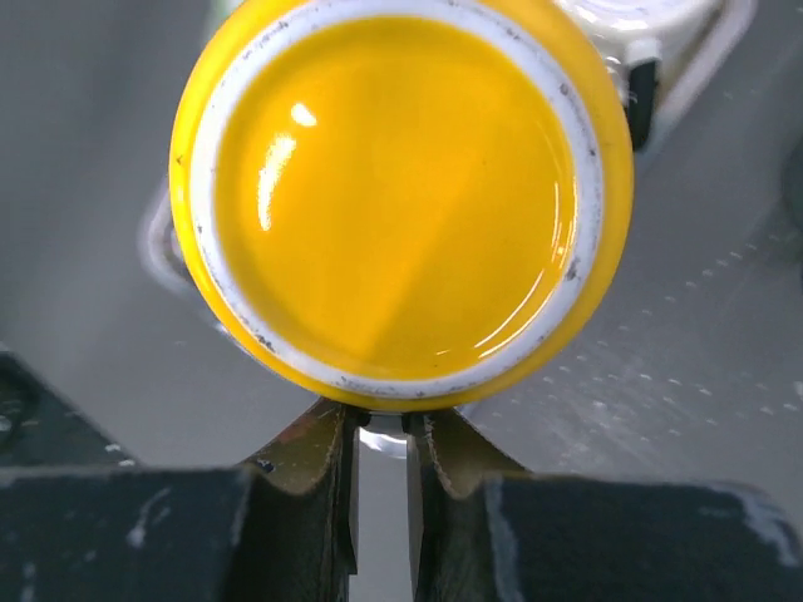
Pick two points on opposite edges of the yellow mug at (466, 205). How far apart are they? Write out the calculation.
Physical size ≈ 8.0 cm
Endpoints: (172, 205), (630, 205)
Apparent size = 630 - 172 = 458 px
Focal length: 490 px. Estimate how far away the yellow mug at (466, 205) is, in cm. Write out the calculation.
Distance from the camera = focal length · physical size / apparent size = 490 · 8.0 / 458 = 8.6 cm
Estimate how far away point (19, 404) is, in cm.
39.1
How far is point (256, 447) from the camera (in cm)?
35.1
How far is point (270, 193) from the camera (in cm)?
8.4
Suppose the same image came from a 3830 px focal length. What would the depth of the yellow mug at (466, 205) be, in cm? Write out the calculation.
Distance from the camera = focal length · physical size / apparent size = 3830 · 8.0 / 458 = 66.9 cm
